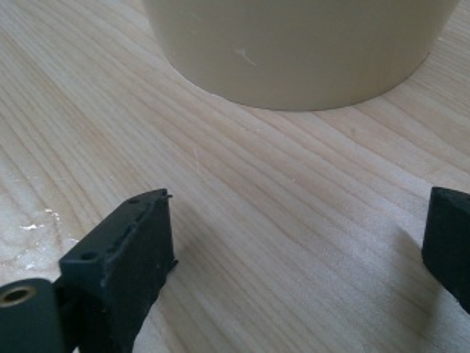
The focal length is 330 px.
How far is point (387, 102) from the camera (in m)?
0.132
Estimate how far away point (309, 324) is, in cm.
9.3
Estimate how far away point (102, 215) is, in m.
0.109
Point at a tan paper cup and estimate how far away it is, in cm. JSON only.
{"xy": [288, 55], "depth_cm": 10.6}
